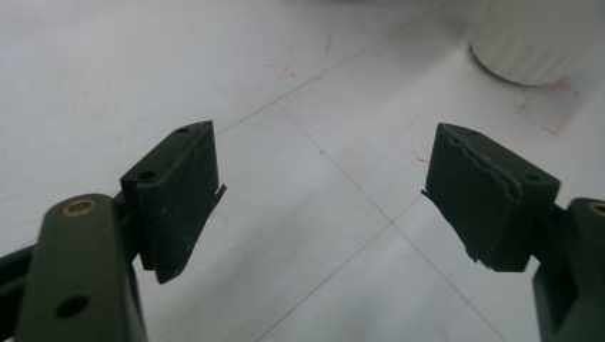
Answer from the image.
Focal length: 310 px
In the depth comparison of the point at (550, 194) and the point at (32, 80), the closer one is the point at (550, 194).
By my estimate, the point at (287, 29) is 208mm from the camera.
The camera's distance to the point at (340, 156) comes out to 163mm.
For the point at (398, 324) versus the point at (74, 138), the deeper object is the point at (74, 138).
